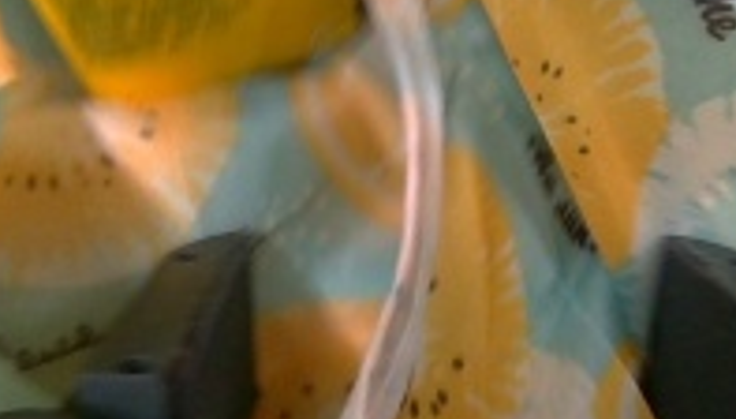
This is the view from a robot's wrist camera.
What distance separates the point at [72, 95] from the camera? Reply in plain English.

It's roughly 9.3 cm from the lens.

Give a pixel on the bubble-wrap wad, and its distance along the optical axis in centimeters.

I'd need a view that shows the bubble-wrap wad, and this one doesn't.

